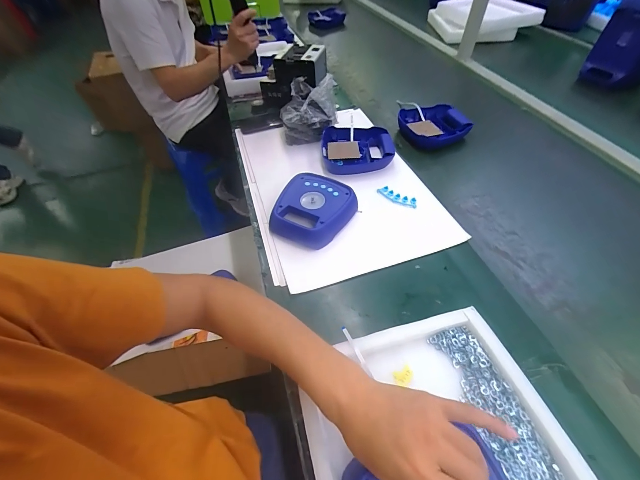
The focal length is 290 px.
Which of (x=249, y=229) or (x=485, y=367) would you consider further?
(x=249, y=229)

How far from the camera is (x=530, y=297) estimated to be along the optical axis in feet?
1.683

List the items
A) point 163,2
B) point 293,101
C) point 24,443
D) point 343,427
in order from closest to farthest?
1. point 24,443
2. point 343,427
3. point 293,101
4. point 163,2

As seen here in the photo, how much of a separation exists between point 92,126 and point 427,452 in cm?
276.4

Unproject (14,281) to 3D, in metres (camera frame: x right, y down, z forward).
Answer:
(-0.249, 0.034, 0.235)

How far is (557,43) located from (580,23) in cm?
26.9

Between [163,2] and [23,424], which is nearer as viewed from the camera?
[23,424]

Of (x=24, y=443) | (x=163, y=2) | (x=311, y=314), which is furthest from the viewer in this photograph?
(x=163, y=2)

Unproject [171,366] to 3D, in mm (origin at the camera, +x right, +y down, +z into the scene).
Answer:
(-438, 375, 854)

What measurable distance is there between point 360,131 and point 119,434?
2.460ft

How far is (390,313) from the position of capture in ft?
1.601

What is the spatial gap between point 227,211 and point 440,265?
3.793 feet

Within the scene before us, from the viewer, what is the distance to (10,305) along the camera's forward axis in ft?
0.746

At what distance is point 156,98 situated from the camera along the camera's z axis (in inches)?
37.95

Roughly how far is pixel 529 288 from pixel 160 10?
1.204 meters

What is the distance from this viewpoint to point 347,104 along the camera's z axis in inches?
38.11

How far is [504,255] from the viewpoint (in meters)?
0.561

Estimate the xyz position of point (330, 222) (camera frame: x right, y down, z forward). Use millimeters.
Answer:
(20, -35, 576)

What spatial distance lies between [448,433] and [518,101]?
106.4 cm

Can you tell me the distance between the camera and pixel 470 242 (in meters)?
0.564

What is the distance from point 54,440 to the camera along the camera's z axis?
0.736ft

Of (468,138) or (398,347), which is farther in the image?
(468,138)

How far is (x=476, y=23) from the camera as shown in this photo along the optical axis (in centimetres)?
104.7
